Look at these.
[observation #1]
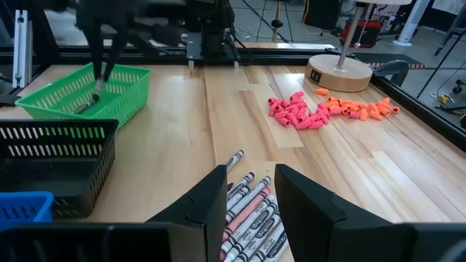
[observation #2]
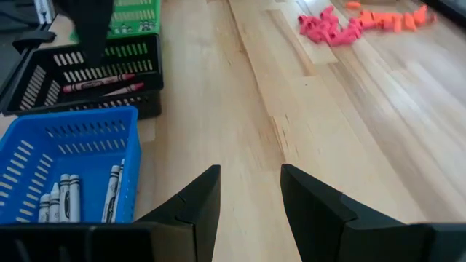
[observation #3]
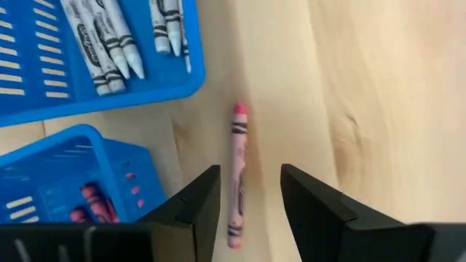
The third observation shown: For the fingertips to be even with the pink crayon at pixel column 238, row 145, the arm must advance three centimetres.
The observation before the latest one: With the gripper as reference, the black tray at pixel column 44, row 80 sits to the left.
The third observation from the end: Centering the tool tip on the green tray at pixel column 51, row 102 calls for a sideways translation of twenty-seven centimetres left.
